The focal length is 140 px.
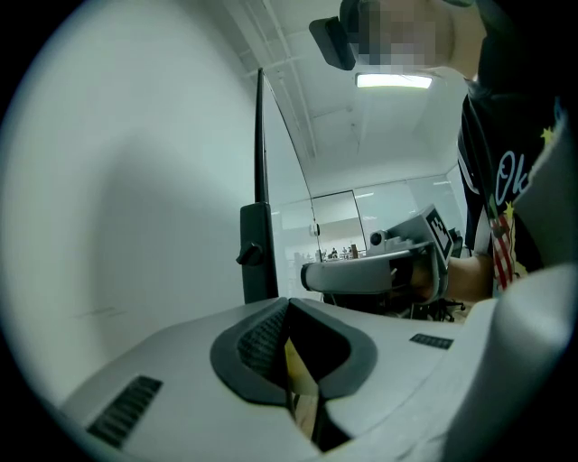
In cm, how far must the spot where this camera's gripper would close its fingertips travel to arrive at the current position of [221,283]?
50.3

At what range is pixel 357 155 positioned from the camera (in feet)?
7.947

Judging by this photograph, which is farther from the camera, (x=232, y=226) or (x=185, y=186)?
(x=232, y=226)

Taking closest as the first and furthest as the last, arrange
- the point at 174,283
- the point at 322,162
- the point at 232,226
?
the point at 174,283 < the point at 232,226 < the point at 322,162

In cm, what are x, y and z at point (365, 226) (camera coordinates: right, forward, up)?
(138.8, 229.8, 8.8)

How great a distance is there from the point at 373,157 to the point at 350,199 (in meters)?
1.052

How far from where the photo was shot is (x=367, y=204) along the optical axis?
232.0 cm

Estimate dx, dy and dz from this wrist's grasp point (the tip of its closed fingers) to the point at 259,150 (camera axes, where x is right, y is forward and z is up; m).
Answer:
(-0.048, 0.056, 0.162)

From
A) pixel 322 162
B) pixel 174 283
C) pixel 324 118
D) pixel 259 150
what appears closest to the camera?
pixel 259 150

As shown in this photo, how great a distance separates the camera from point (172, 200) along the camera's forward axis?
1.115 ft

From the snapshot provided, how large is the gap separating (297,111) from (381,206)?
215.9 centimetres

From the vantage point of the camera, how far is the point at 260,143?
0.169 m

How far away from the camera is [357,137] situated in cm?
229.6

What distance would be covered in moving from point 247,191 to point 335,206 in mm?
2115

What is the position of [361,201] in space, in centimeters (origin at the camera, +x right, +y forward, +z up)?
(136.1, 235.6, 55.0)

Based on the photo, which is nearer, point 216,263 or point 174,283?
point 174,283

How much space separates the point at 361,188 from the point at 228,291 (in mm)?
2698

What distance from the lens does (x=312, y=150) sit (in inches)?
97.19

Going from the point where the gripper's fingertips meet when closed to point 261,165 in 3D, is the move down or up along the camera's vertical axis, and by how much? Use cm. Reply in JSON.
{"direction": "up", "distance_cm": 13.5}

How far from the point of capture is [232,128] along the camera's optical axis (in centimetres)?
70.6

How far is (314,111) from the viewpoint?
1.746 m

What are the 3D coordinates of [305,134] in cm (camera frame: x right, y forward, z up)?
(28.8, 208.6, 168.1)

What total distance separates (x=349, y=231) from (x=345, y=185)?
2.950ft

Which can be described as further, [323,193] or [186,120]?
[323,193]

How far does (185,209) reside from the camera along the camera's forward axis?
0.386 meters

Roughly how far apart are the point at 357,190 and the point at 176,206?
2.714 m

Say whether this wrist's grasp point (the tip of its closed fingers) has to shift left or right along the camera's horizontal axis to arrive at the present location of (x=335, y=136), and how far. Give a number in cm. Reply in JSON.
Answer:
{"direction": "right", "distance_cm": 89.5}
